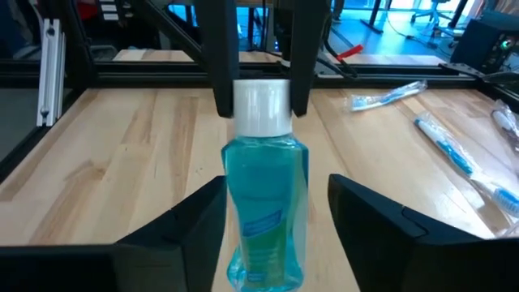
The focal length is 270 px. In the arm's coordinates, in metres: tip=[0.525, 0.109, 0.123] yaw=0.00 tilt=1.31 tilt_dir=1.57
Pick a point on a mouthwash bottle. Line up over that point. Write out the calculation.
Mouthwash bottle: pixel (265, 202)
Spot straight below the gripper: (283, 188)
Offset right in the picture ≈ -0.008 m
Offset up in the picture ≈ -0.009 m
Picture right, in the arm's axes = (cos(yaw), sin(yaw)) = (cos(0.00), sin(0.00)) = (1.000, 0.000)
Picture up, in the arm's axes = (-sin(yaw), cos(yaw)) = (0.000, 1.000)
Move = offset right × picture right + offset up × picture up = -0.008 × (1.000, 0.000) + (-0.009) × (0.000, 1.000) = (-0.008, -0.009) m
New position = tip + move = (0.525, 0.109) + (-0.008, -0.009) = (0.517, 0.100) m
Length of the move = √((-0.008)² + (-0.009)²) = 0.012 m
Already lined up (within 0.02 m)? 0.012 < 0.02, so yes
